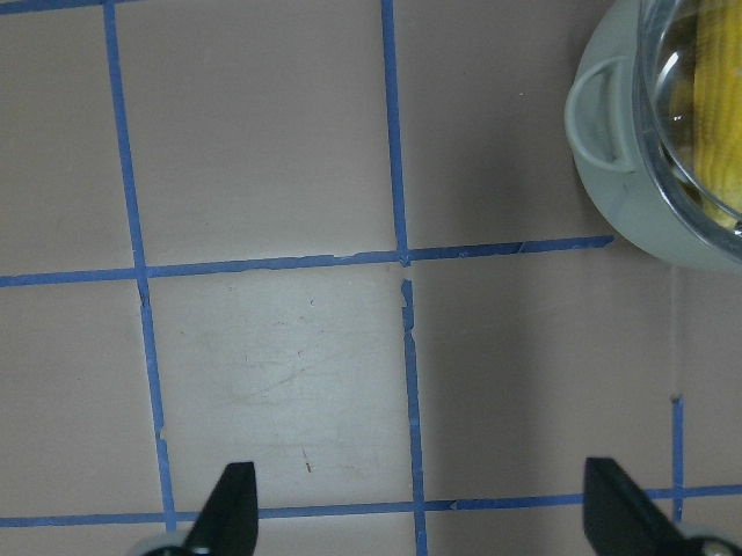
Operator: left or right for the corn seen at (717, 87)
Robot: Right.
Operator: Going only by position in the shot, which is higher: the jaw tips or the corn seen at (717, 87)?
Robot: The corn seen at (717, 87).
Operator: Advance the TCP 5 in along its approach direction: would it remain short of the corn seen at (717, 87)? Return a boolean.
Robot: True
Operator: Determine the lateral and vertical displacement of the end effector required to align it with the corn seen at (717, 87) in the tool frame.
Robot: 8.8 in right and 6.5 in up.
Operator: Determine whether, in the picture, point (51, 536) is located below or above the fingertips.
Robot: Below.
